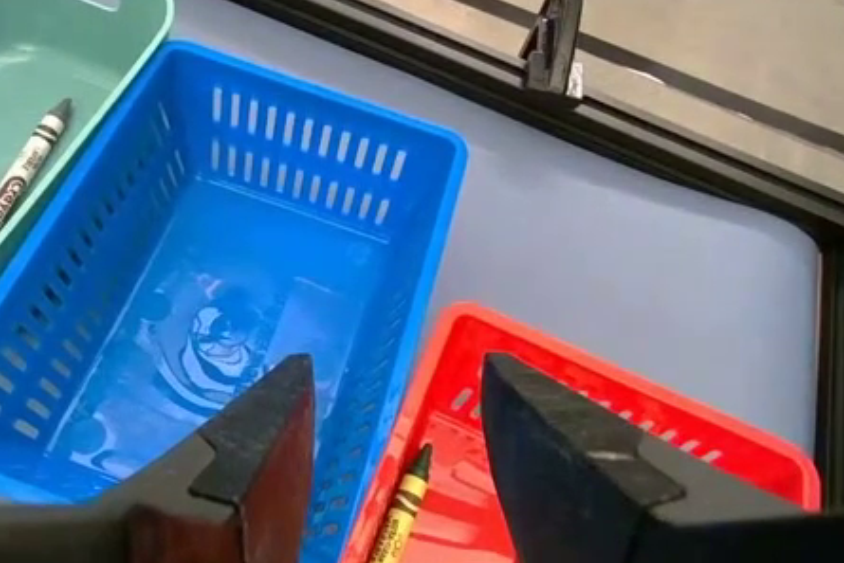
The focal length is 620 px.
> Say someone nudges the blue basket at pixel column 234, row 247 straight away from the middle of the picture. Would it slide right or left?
left
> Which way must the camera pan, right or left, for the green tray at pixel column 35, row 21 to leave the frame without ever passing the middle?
right
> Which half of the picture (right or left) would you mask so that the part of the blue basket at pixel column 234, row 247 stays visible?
right
